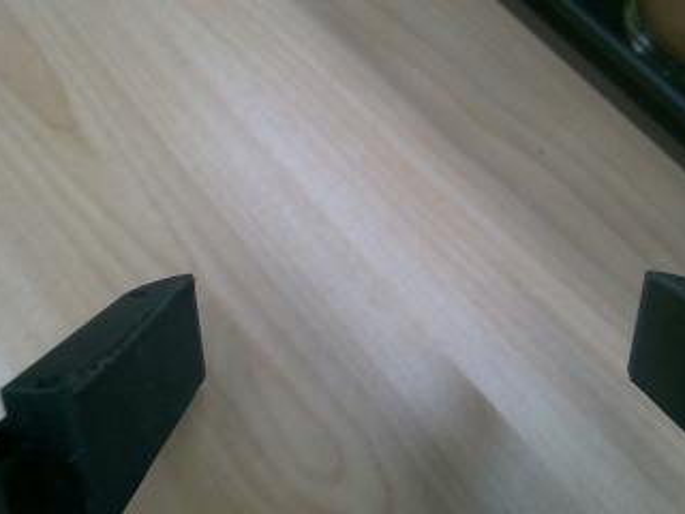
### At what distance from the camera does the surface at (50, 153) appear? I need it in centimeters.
14.0 centimeters

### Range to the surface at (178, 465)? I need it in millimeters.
103 millimeters

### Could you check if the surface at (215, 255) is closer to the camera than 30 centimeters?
yes

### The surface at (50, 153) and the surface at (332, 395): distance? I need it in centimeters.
10.7 centimeters

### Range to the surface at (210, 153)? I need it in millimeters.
151 millimeters

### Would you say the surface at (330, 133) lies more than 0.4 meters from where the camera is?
no

